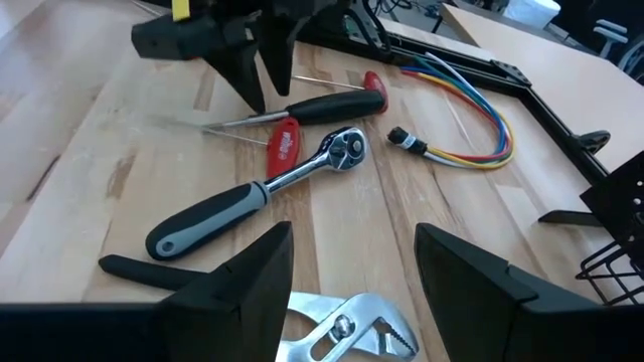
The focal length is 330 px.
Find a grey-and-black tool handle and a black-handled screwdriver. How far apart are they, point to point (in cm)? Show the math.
Grey-and-black tool handle: pixel (193, 226), depth ≈ 19.7 cm
Black-handled screwdriver: pixel (338, 107), depth ≈ 33.2 cm
Difference across the image ≈ 13.9 cm
Depth difference = 33.2 - 19.7 = 13.5 cm
Distance = sqrt(difference across the image^2 + depth difference^2) = sqrt(13.9^2 + 13.5^2) = 19.4 cm
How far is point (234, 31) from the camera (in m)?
0.236
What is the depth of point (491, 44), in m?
0.803
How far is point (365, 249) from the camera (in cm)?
24.9
